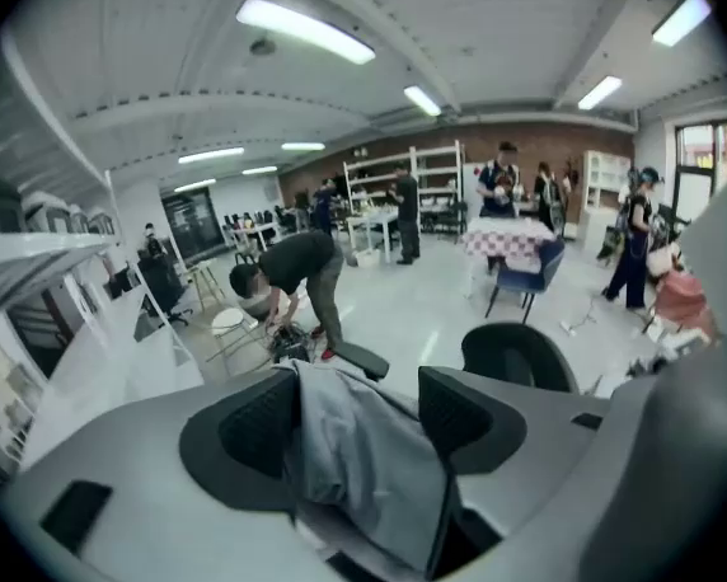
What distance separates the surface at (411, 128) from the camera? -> Close to 361.4 cm.
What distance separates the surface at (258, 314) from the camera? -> Close to 231.2 cm.
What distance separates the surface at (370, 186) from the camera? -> Close to 478.9 cm.
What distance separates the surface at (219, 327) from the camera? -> Close to 141.2 cm.
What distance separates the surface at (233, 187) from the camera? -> Close to 503.5 cm.
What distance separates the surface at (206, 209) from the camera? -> Close to 479.9 cm.
